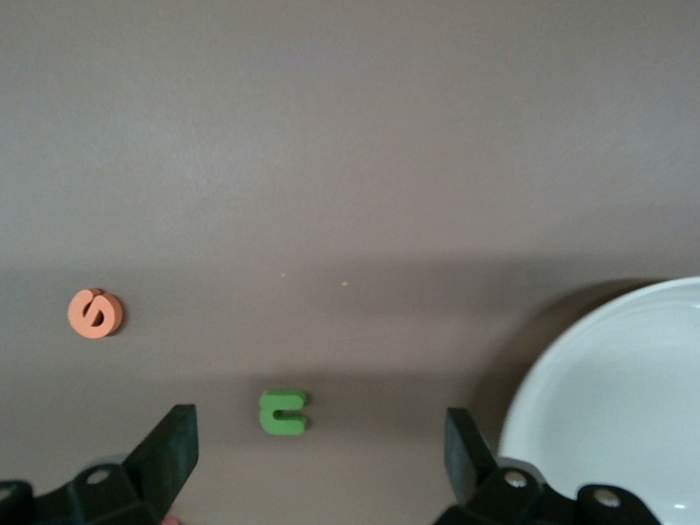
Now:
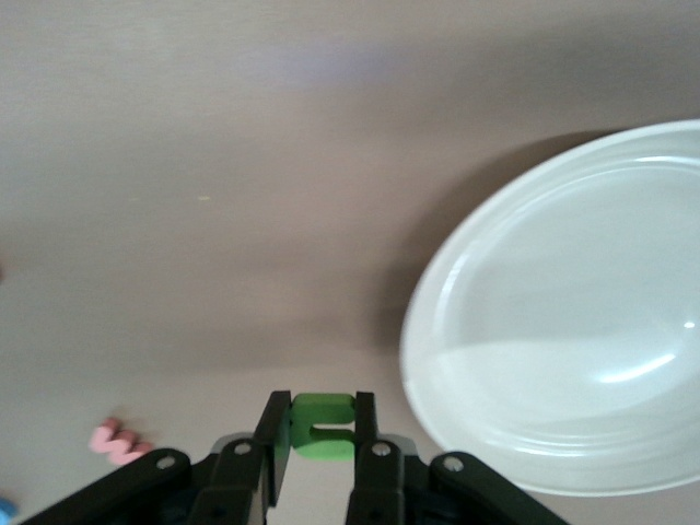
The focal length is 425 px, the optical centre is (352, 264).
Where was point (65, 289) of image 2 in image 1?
[180, 347]
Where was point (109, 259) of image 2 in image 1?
[237, 325]
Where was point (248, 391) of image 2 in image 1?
[322, 482]
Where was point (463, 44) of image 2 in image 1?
[567, 204]
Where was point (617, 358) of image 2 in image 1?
[677, 484]
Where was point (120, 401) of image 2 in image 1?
hidden
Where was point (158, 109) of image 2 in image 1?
[330, 209]
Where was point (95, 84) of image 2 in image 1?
[288, 183]
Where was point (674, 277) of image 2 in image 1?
out of view
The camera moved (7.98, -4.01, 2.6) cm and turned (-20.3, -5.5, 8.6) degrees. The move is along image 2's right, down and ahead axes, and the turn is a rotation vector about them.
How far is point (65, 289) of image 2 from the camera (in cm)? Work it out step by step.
Match in image 1: (180, 347)
Lens distortion: small
Without the rotation = (180, 347) rotated by (20.3, 5.5, -8.6) degrees = (231, 216)
Parallax in x = 231 - 65 = 166 px
Pixels from centre = 231 - 352 = -121 px
Depth = (focal length * move right - pixels from centre * move ahead) / parallax = (425 * 7.98 - (-121) * 2.6) / 166 = (3391.5 - (-314.6)) / 166 = 3706.1 / 166 = 22.3 cm
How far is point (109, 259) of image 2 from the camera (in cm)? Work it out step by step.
Match in image 1: (237, 325)
Lens distortion: small
Without the rotation = (237, 325) rotated by (20.3, 5.5, -8.6) degrees = (278, 187)
Parallax in x = 278 - 109 = 169 px
Pixels from centre = 278 - 352 = -74 px
Depth = (focal length * move right - pixels from centre * move ahead) / parallax = (425 * 7.98 - (-74) * 2.6) / 169 = (3391.5 - (-192.4)) / 169 = 3583.9 / 169 = 21.2 cm
